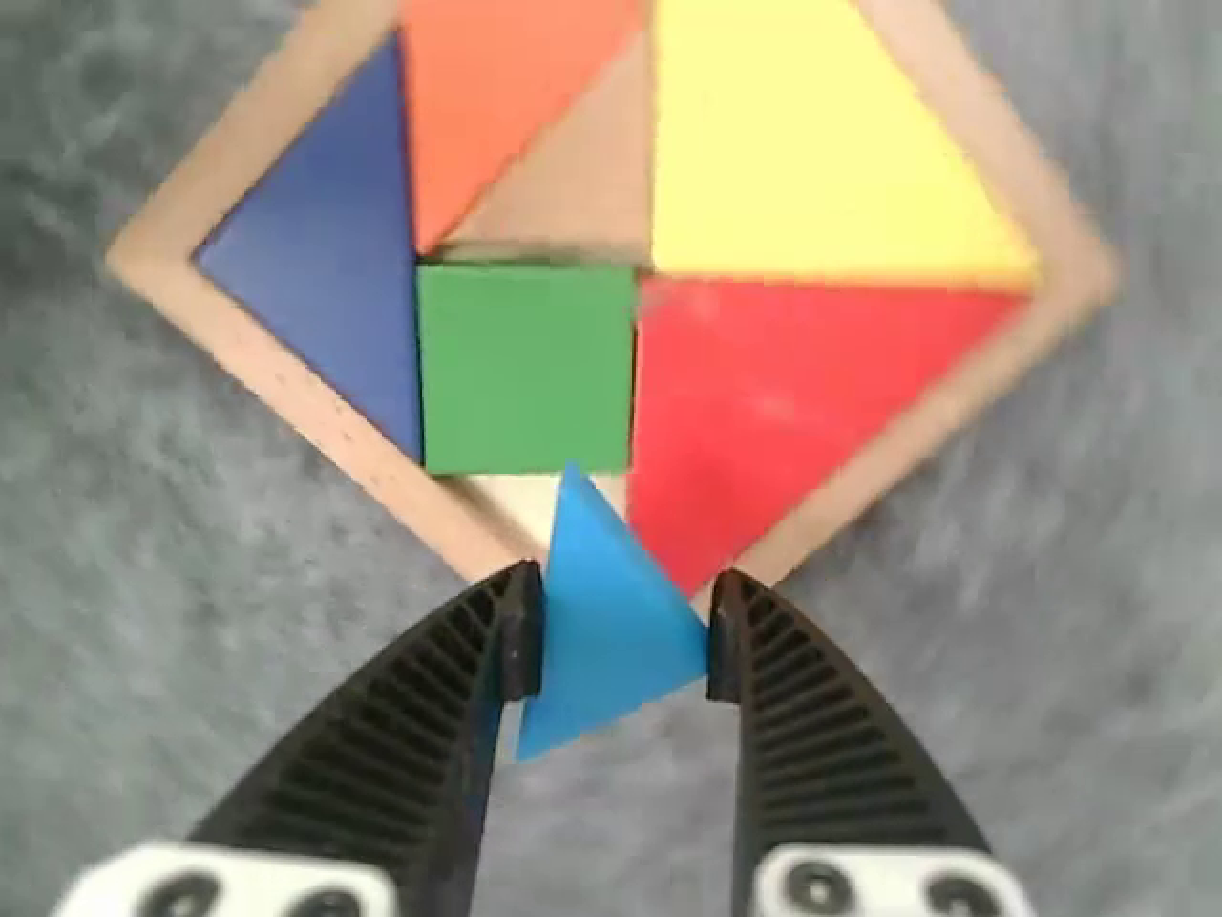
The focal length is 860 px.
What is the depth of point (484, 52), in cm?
13.3
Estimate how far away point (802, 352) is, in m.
0.150
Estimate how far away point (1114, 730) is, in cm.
19.3
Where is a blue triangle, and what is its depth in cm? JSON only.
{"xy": [312, 253], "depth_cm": 14.1}
